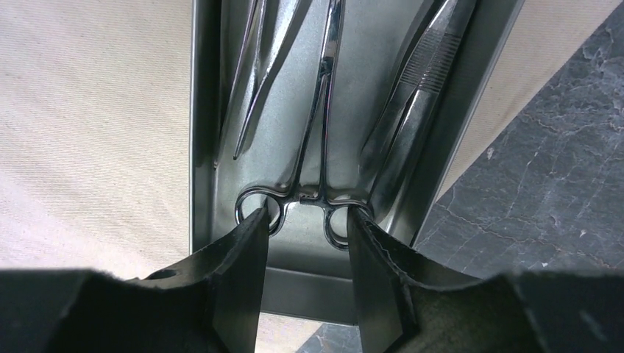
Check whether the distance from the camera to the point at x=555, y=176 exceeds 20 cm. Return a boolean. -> False
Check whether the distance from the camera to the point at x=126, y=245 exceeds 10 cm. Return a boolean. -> True
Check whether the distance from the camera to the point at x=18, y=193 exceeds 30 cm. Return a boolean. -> False
